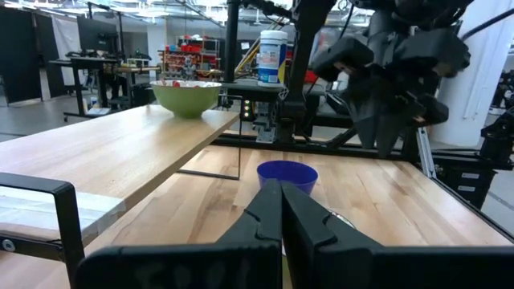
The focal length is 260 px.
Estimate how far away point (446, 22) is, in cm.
29.1
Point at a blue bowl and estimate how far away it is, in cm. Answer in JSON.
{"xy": [291, 172], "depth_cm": 55.7}
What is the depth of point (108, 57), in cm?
343.7
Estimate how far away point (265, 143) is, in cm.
79.5
